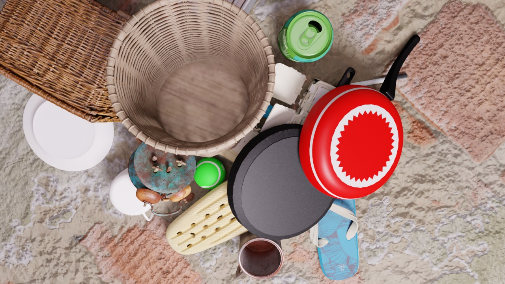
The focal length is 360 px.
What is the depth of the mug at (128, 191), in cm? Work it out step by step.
Endpoints: (119, 173), (148, 221)
Real size ≈ 11.7 cm
Size in the image = √((148 - 119)² + (221 - 173)²) = 56 px
Distance from the camera = focal length × real size / size in the image = 360 × 11.7 / 56 = 75.2 cm
